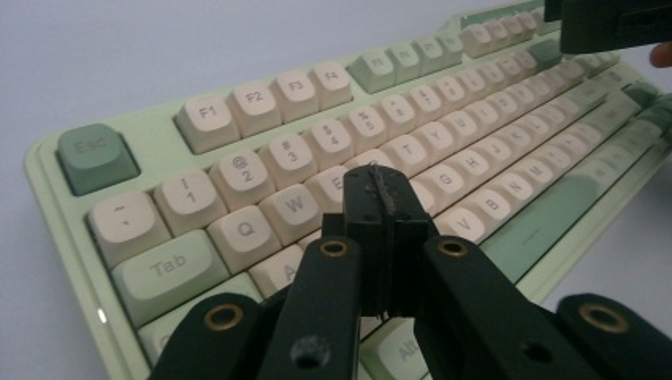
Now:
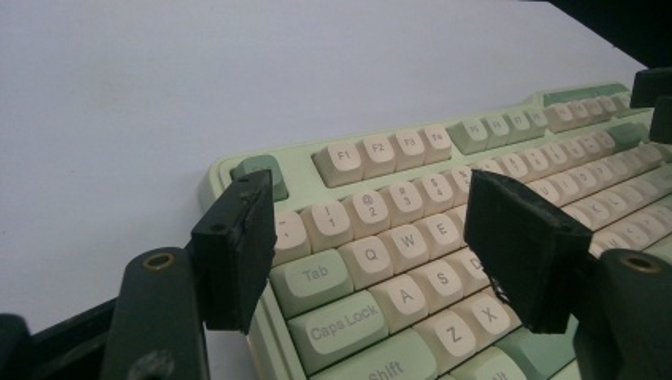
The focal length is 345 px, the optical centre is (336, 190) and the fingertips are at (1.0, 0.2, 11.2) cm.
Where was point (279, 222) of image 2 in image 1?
[113, 209]
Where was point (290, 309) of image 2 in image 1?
[138, 315]
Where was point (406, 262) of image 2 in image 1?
[293, 229]
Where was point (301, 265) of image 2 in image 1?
[149, 258]
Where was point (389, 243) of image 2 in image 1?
[270, 210]
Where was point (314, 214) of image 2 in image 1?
[166, 191]
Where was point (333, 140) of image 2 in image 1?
[196, 94]
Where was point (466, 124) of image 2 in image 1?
[367, 57]
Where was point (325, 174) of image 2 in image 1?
[191, 139]
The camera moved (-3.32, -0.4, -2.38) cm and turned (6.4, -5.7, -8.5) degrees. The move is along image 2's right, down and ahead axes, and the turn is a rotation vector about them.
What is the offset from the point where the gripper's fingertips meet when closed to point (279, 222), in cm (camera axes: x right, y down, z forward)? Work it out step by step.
Same point in image 1: (113, 209)
Lens distortion: small
With the camera's turn undone = (113, 209) rotated by (-6.4, 5.7, 8.5) degrees = (154, 216)
Shift in x = 154 − 279 = -125 px
Pixels from centre = 154 − 336 = -182 px
Depth = (focal length × move right − pixels from centre × move ahead) ÷ shift = (345 × (-3.32) − (-182) × (-2.38)) ÷ (-125) = (-1145.4 − 433.16) ÷ (-125) = -1578.56 ÷ (-125) = 12.6 cm
Right of the camera = (x − centre x) × depth ÷ focal length = (279 − 336) × 12.6 ÷ 345 = -2.1 cm
Down from the camera = (y − centre y) × depth ÷ focal length = (222 − 190) × 12.6 ÷ 345 = 1.2 cm
Offset = (right, down, depth) − fingertips = (-2.1, 1.2, 12.6) − (1.0, 0.2, 11.2) = (-3.1, 1.0, 1.4) cm
Between the fingers? maybe
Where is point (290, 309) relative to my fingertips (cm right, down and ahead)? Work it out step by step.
Same point in image 1: (138, 315)
Lens distortion: small
With the camera's turn undone = (138, 315) rotated by (-6.4, 5.7, 8.5) degrees = (156, 324)
Shift in x = 156 − 290 = -134 px
Pixels from centre = 156 − 336 = -180 px
Depth = (focal length × move right − pixels from centre × move ahead) ÷ shift = (345 × (-3.32) − (-180) × (-2.38)) ÷ (-134) = (-1145.4 − 428.4) ÷ (-134) = -1573.8 ÷ (-134) = 11.7 cm
Right of the camera = (x − centre x) × depth ÷ focal length = (290 − 336) × 11.7 ÷ 345 = -1.6 cm
Down from the camera = (y − centre y) × depth ÷ focal length = (309 − 190) × 11.7 ÷ 345 = 4.0 cm
Offset = (right, down, depth) − fingertips = (-1.6, 4.0, 11.7) − (1.0, 0.2, 11.2) = (-2.6, 3.8, 0.5) cm
Between the fingers? no
